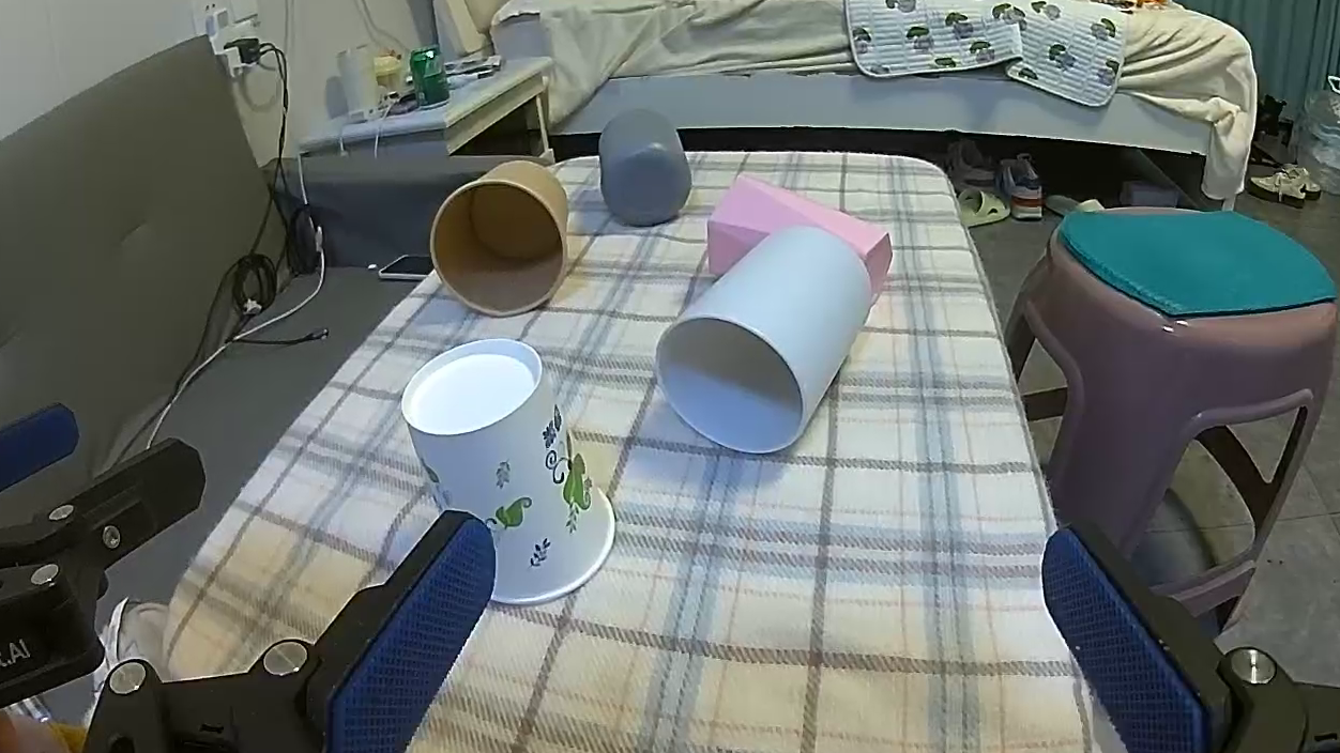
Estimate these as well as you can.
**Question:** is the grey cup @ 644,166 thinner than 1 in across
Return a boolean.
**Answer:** false

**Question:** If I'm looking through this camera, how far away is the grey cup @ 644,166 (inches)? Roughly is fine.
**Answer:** approx. 18 in

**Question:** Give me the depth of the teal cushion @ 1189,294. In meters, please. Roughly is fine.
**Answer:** approx. 0.47 m

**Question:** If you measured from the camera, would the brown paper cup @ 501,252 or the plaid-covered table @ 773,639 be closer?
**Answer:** the plaid-covered table

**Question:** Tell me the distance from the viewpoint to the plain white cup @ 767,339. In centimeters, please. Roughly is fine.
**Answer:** approx. 25 cm

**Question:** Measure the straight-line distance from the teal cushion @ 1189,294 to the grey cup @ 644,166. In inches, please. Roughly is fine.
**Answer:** approx. 18 in

